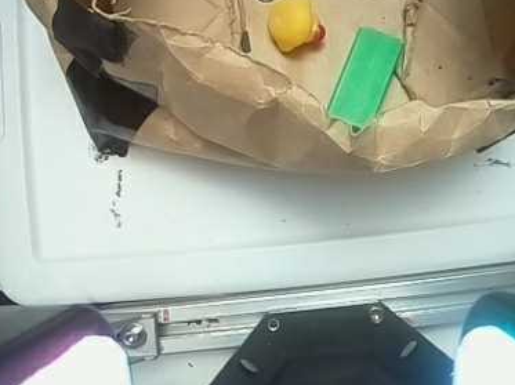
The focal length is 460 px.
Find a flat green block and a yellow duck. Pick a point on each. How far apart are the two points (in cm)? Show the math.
Flat green block: pixel (362, 76), depth ≈ 27.6 cm
Yellow duck: pixel (294, 24), depth ≈ 27.1 cm
Difference in the image plane ≈ 5.1 cm
Depth difference = 27.6 - 27.1 = 0.5 cm
Total distance = sqrt(difference in the image plane^2 + depth difference^2) = sqrt(5.1^2 + 0.5^2) = 5.1 cm
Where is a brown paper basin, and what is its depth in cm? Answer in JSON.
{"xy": [227, 100], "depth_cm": 19.0}
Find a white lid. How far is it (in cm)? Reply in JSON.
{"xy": [311, 222], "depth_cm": 28.3}
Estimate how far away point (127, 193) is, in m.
0.287
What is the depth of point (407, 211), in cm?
28.1
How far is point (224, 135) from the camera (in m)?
0.216
